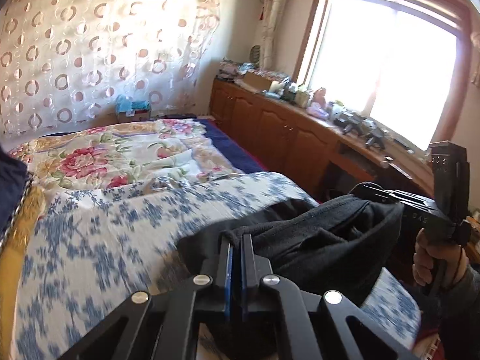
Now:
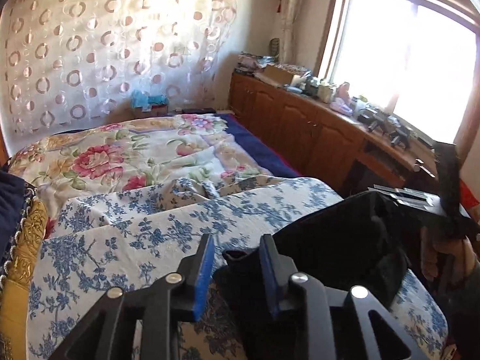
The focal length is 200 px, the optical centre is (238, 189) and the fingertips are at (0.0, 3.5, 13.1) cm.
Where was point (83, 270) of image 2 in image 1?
[71, 241]
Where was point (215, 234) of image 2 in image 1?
[181, 215]
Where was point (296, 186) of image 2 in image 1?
[257, 179]
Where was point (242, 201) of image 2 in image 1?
[206, 190]
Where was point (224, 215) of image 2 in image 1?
[189, 200]
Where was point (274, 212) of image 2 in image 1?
[235, 199]
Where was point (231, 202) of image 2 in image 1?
[196, 190]
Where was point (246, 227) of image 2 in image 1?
[207, 209]
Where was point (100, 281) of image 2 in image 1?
[85, 250]
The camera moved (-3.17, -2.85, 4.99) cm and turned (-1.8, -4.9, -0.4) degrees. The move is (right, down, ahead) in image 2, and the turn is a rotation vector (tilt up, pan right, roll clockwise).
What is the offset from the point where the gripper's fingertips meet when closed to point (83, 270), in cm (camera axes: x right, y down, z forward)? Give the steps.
In image 1: (71, 241)
Lens distortion: too large to triangulate
Depth by eye ≈ 16.1 cm
Right of the camera ≈ -17.4 cm
Down from the camera ≈ 9.1 cm
Offset = (right, down, depth) − fingertips = (-17.4, 9.1, 16.1) − (0.0, 3.5, 13.1) = (-17.4, 5.6, 3.0) cm
Between the fingers? no
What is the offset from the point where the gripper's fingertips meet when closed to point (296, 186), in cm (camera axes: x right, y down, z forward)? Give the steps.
In image 1: (257, 179)
Lens distortion: too large to triangulate
Depth by eye ≈ 35.9 cm
Right of the camera ≈ 10.7 cm
Down from the camera ≈ -0.5 cm
Offset = (right, down, depth) − fingertips = (10.7, -0.5, 35.9) − (0.0, 3.5, 13.1) = (10.7, -4.0, 22.8) cm
Between the fingers? no
